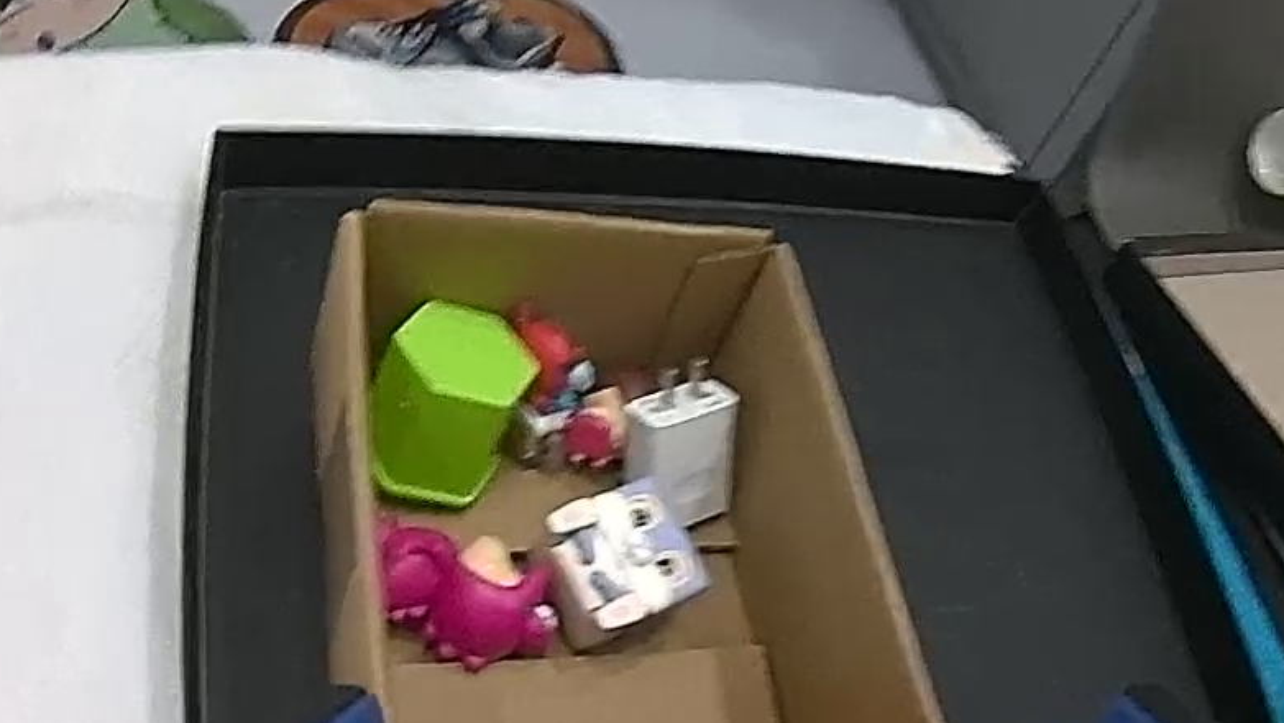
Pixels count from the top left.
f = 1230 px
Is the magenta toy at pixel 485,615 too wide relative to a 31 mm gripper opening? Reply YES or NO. YES
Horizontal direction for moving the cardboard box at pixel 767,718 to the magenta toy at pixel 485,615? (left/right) left
